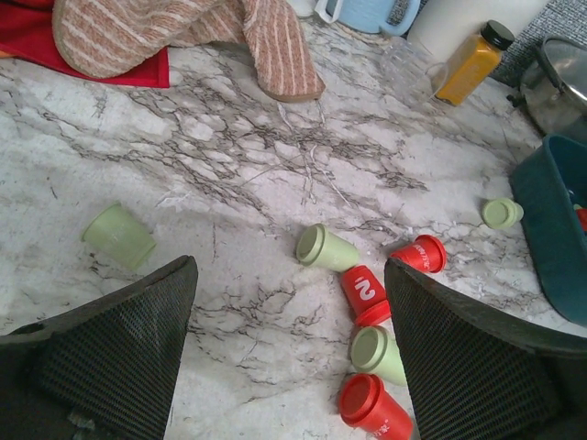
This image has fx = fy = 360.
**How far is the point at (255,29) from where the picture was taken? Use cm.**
33.3

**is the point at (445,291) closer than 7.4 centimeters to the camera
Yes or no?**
No

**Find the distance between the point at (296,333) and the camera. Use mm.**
262

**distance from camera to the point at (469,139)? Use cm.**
49.3

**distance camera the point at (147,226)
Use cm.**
26.0

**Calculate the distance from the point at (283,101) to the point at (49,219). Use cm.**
24.6

